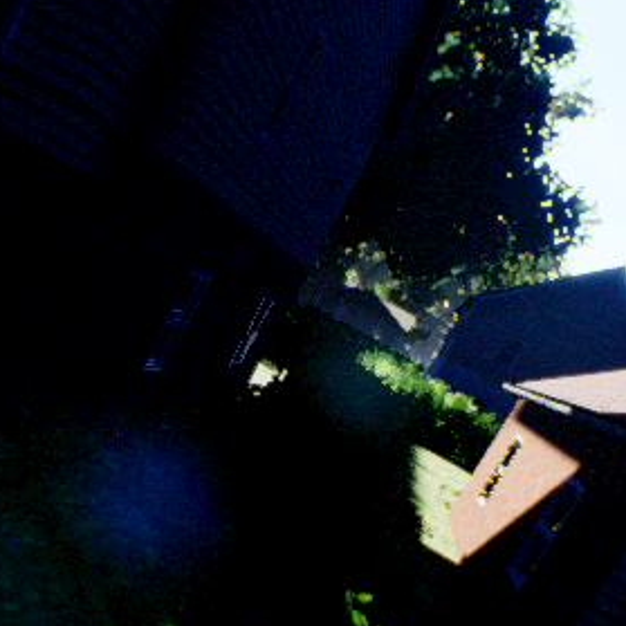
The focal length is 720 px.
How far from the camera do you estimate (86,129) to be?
689cm

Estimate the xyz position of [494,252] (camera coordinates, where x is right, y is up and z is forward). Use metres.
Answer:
(13.05, 3.97, 54.45)

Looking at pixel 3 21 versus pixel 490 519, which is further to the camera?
pixel 3 21

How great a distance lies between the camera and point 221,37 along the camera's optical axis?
766 cm

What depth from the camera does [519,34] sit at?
4908 cm

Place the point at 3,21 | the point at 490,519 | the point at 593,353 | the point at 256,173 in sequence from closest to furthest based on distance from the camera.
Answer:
the point at 256,173
the point at 490,519
the point at 3,21
the point at 593,353

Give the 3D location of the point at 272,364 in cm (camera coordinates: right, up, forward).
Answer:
(-161, -212, 2776)

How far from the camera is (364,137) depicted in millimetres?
16057

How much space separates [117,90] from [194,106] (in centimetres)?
83

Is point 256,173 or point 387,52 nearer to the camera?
point 256,173

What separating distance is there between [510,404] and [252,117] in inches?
1210

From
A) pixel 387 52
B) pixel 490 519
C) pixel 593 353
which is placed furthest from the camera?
pixel 593 353

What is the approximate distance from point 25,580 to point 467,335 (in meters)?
37.1

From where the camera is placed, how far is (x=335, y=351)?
94.8ft

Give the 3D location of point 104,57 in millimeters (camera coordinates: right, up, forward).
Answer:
(-1853, 2187, 6667)

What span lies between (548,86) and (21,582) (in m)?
53.8

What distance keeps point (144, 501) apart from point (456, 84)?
129 ft

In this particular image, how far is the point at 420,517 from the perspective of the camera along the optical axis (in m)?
15.1

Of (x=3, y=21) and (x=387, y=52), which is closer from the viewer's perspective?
(x=387, y=52)

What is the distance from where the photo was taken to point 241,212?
34.7 feet

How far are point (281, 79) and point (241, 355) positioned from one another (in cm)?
728

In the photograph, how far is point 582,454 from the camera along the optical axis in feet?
32.6

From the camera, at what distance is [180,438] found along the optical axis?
2.67m
